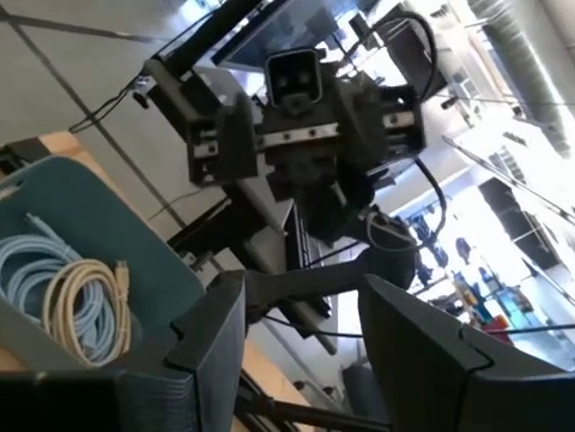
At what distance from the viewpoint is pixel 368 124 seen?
0.279m

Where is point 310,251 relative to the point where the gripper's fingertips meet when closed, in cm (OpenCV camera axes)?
(5.7, 7.5, 94.0)

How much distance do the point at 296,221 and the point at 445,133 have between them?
4.257m

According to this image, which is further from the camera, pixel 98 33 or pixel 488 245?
pixel 488 245

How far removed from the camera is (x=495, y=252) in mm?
4596

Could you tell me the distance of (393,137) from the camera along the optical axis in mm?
297

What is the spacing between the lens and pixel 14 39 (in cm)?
199.7

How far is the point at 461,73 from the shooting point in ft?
15.224

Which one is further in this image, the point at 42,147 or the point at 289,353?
the point at 289,353

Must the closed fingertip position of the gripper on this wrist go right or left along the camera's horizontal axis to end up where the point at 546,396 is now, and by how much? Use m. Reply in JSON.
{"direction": "right", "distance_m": 0.026}

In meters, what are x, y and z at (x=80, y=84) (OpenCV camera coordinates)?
(-1.249, -0.791, 2.262)

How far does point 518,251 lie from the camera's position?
4525 mm

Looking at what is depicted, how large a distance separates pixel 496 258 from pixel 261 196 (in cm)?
450.4

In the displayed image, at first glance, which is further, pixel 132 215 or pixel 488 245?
pixel 488 245

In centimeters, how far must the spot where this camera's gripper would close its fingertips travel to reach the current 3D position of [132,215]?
43.8

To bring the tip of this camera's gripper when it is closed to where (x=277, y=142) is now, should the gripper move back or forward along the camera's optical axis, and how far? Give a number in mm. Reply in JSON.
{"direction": "forward", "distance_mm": 192}

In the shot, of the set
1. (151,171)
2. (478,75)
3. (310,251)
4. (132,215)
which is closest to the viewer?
(132,215)

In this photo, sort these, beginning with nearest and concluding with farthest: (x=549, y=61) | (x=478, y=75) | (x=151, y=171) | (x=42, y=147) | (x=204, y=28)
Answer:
(x=42, y=147) < (x=204, y=28) < (x=151, y=171) < (x=549, y=61) < (x=478, y=75)

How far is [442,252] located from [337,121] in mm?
4788

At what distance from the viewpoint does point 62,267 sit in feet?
1.540

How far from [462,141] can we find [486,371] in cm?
519.7

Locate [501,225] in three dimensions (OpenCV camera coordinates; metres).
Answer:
(2.447, 0.106, 4.584)

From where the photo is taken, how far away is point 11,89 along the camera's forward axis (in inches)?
69.80

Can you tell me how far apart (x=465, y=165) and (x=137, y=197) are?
401.1 centimetres

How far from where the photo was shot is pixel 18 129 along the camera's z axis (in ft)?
5.498

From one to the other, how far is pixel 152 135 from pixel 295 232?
6.447 ft

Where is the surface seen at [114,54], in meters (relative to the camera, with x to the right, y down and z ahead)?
(-1.310, -1.217, 2.850)
